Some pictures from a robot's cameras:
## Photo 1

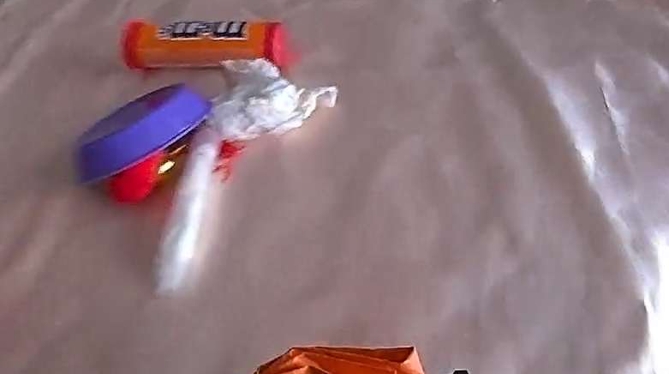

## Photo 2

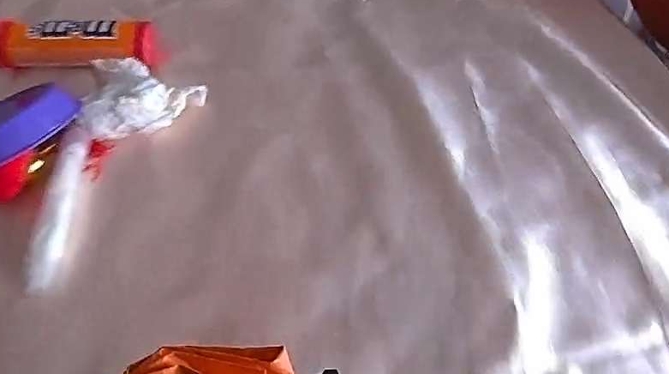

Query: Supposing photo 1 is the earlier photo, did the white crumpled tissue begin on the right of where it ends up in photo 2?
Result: yes
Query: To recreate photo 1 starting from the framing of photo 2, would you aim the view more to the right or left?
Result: left
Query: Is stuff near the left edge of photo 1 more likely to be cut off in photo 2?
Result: yes
